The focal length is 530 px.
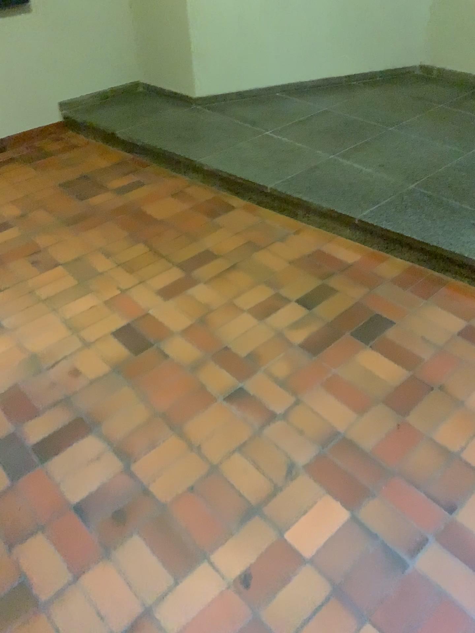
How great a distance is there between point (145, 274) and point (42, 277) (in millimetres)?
513

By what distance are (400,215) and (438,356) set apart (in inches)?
33.5

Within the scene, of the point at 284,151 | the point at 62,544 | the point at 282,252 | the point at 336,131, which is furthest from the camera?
the point at 336,131

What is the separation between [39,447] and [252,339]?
0.90m

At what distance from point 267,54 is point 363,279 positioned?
2239mm

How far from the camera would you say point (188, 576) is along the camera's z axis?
1459 millimetres

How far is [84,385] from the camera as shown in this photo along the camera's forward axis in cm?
202

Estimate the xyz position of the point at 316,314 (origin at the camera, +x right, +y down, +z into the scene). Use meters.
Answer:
(0.35, 0.02, 2.29)

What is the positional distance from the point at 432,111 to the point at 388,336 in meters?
2.23

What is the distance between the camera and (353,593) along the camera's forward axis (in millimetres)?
1412

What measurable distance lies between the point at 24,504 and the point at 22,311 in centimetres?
99

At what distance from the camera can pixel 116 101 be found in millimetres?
4016

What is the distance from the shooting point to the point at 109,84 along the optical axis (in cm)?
403

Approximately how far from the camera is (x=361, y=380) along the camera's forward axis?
1.98m

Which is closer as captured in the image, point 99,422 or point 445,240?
point 99,422

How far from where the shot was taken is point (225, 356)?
2113 millimetres

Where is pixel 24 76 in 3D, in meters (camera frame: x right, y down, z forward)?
(-1.44, -1.59, 3.59)

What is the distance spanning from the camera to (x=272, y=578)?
1.45 metres

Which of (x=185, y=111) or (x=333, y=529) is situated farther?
(x=185, y=111)

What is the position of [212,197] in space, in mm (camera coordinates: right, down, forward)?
(-140, -662, 3119)

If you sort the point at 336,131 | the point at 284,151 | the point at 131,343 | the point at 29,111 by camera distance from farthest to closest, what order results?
the point at 29,111 → the point at 336,131 → the point at 284,151 → the point at 131,343

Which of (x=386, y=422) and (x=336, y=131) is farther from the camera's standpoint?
(x=336, y=131)

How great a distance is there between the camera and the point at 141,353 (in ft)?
7.04
